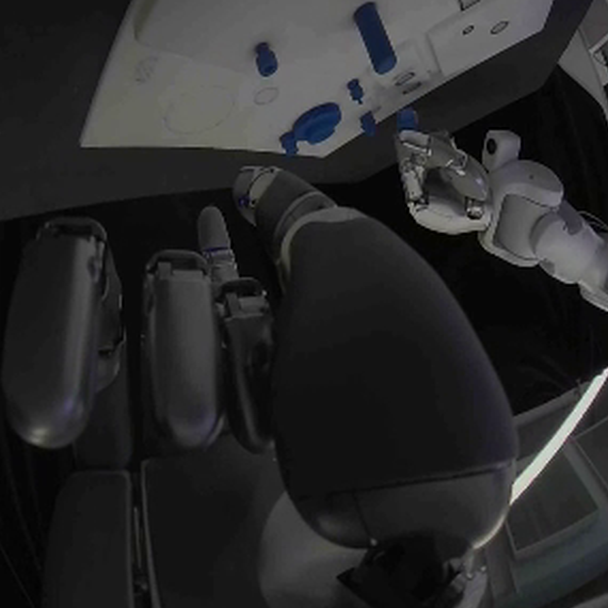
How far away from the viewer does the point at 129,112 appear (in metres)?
0.17

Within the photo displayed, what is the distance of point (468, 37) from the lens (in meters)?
0.22

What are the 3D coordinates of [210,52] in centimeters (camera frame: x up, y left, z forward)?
(11.7, 5.5, 13.3)

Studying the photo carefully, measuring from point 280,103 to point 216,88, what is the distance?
0.08 meters

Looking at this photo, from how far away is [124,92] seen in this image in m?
0.15

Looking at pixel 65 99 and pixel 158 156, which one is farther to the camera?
pixel 158 156

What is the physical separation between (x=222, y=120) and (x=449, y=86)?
34.9 cm

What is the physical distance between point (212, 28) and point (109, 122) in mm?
108

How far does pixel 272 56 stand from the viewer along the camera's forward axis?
146 mm

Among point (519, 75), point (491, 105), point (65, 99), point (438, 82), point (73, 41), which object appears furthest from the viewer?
point (491, 105)

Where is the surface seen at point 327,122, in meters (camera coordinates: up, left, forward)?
(0.167, -0.029, 0.302)

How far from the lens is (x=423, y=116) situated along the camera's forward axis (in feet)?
1.49

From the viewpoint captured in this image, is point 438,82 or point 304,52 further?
point 438,82

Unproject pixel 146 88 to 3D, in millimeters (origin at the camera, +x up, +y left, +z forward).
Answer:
(115, 108, 152)

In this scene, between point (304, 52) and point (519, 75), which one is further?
point (519, 75)

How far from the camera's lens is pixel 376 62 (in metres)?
0.15

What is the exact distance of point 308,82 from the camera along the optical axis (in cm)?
23.1

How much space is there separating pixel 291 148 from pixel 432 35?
0.626 ft

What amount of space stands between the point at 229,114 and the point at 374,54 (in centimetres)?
14.3

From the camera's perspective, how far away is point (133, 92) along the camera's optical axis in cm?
14.9

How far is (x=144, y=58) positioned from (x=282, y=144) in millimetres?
214

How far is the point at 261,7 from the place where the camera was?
11.7cm

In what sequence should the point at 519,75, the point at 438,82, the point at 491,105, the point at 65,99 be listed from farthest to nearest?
the point at 491,105
the point at 519,75
the point at 438,82
the point at 65,99
